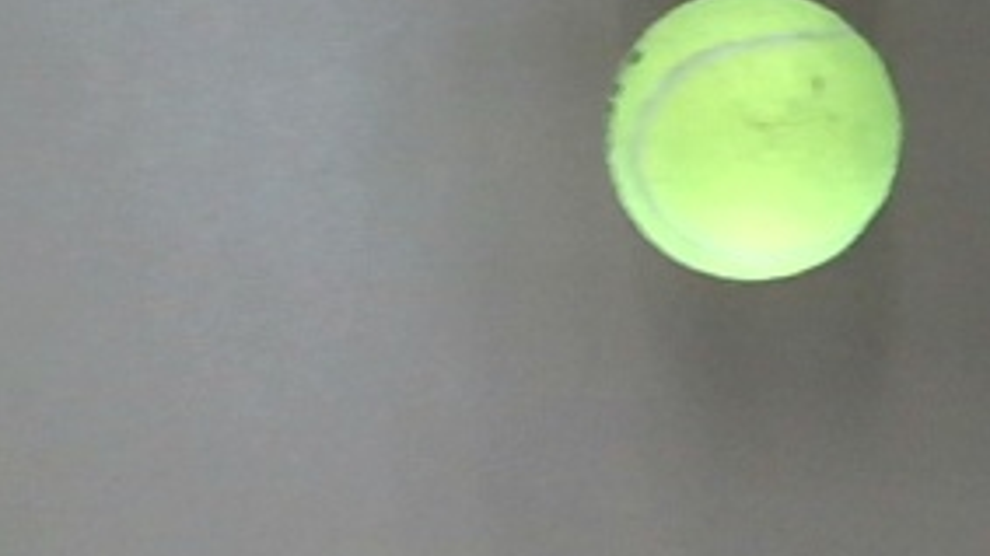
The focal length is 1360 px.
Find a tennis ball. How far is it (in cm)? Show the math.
Pixel: (757, 117)
Edge pixels: (609, 116), (897, 152)
Apparent span = sqrt((897 - 609)**2 + (152 - 116)**2) = 290 px
Actual span ~ 5.8 cm
Depth = focal length * actual span / apparent span = 1360 * 5.8 / 290 = 27.2 cm
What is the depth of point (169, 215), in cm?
33.5
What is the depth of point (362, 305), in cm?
33.9
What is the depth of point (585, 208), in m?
0.335
